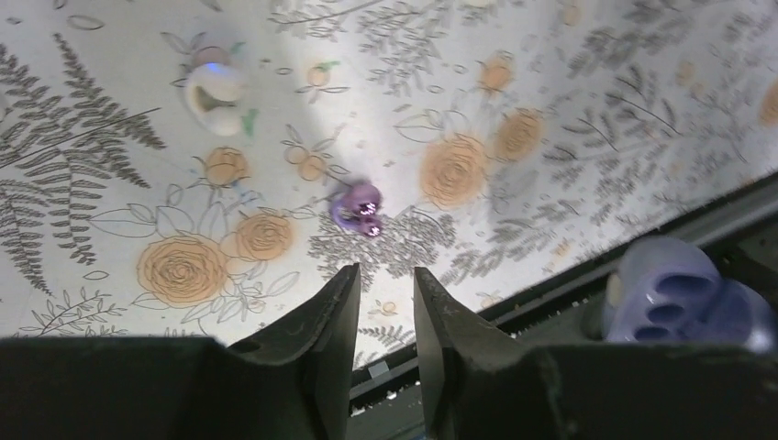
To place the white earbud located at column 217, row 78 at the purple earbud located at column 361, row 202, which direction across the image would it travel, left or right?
right
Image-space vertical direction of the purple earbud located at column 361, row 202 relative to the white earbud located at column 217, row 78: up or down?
down
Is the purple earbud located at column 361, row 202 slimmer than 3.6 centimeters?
yes
